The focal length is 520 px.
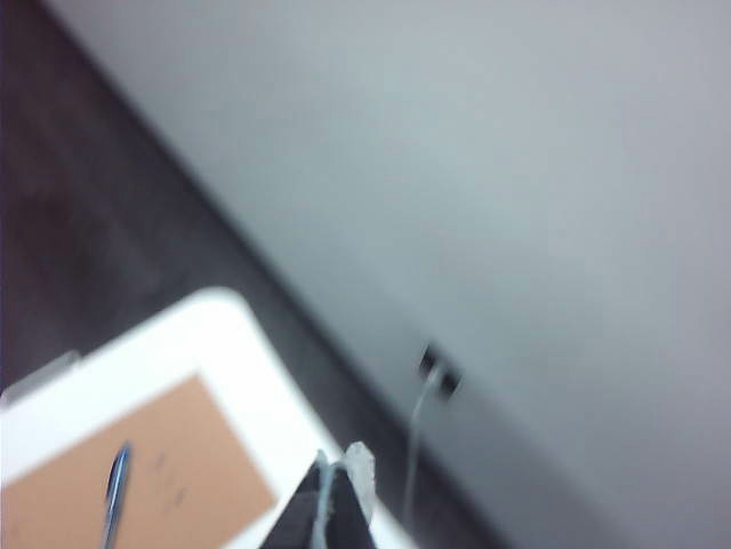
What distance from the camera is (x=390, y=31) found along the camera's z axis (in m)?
0.680

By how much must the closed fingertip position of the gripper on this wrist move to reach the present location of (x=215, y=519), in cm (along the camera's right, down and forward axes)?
(-14.9, 21.2, 43.2)

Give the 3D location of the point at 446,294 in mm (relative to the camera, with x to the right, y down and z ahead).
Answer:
(126, 37, 880)

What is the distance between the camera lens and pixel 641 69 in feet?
1.535

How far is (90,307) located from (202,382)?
3.277ft

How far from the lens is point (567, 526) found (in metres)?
0.937

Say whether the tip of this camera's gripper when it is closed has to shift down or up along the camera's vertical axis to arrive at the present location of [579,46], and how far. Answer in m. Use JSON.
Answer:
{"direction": "up", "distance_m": 0.254}

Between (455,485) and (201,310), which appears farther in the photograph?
(455,485)

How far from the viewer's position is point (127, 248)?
5.101 feet

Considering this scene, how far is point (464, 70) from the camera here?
2.032 ft

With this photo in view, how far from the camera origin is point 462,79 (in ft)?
2.065

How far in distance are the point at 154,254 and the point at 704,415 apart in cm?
142.0

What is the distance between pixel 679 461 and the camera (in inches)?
25.95

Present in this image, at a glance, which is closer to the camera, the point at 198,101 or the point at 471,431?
the point at 471,431

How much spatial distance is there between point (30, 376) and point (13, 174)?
2.475 ft

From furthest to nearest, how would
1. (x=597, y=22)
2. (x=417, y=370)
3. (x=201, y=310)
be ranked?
(x=417, y=370) → (x=201, y=310) → (x=597, y=22)

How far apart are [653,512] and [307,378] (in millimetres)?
862

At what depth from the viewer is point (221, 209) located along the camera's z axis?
159.3 centimetres

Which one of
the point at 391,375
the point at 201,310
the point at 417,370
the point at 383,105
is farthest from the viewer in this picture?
the point at 391,375

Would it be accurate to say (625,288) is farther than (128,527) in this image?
Yes

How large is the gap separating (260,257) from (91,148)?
766mm

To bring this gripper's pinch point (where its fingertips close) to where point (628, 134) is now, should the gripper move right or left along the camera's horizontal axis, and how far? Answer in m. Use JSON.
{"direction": "right", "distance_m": 0.258}

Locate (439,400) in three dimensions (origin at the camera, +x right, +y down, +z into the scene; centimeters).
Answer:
(14.1, 26.9, 109.1)

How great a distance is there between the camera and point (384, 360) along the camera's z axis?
1207mm

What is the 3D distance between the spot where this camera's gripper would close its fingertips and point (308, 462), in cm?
51.3

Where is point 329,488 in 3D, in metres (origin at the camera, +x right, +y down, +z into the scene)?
(-0.007, 0.038, 0.092)

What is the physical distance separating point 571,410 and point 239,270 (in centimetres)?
106.4
